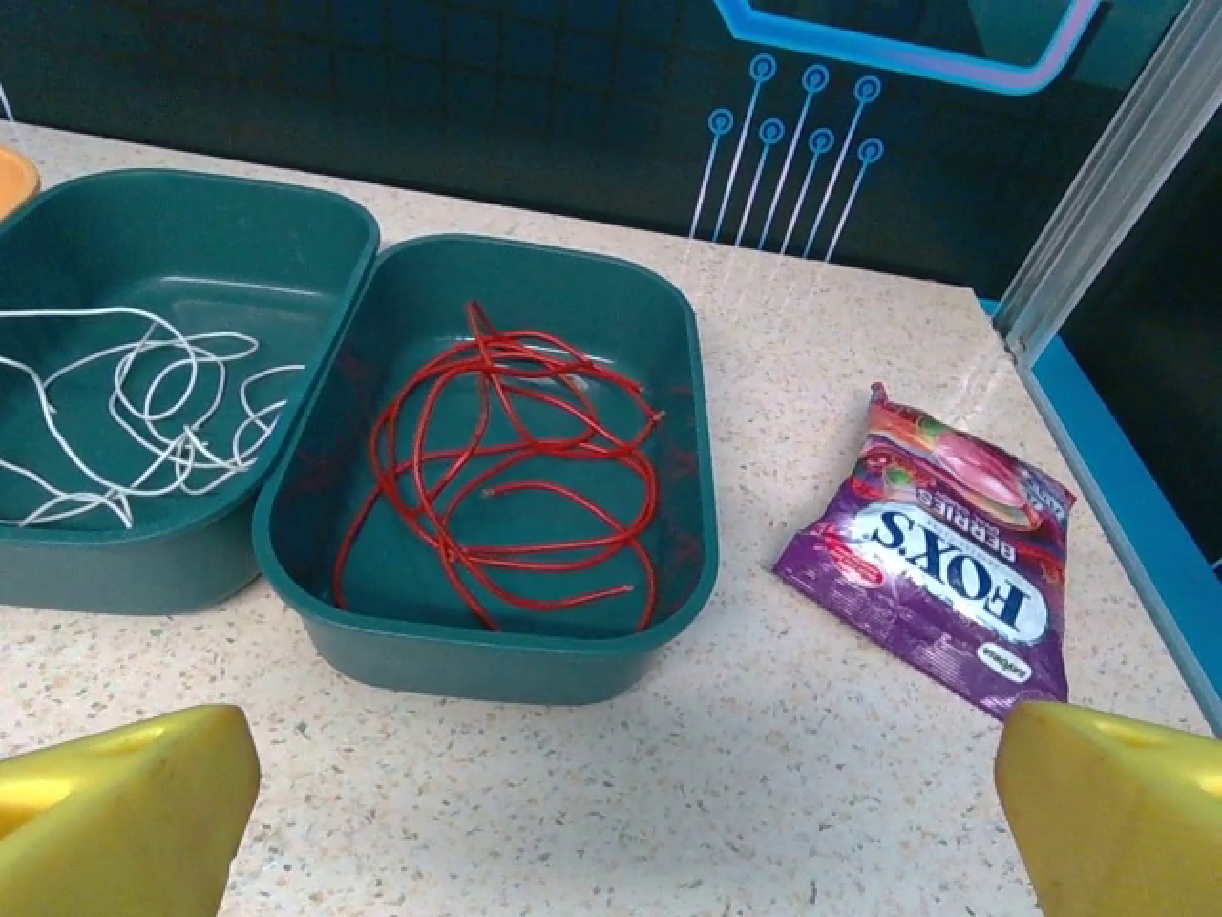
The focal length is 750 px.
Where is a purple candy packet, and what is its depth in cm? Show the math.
Pixel: (946, 543)
Edges: (836, 493), (1065, 620)
Size in pixels = sqrt((1065 - 836)**2 + (620 - 493)**2) = 262 px
True size ~ 11.7 cm
Depth = focal length * true size / size in pixels = 750 * 11.7 / 262 = 33.5 cm
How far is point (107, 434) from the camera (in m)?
0.34
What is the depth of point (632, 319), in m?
0.42
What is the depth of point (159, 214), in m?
0.40
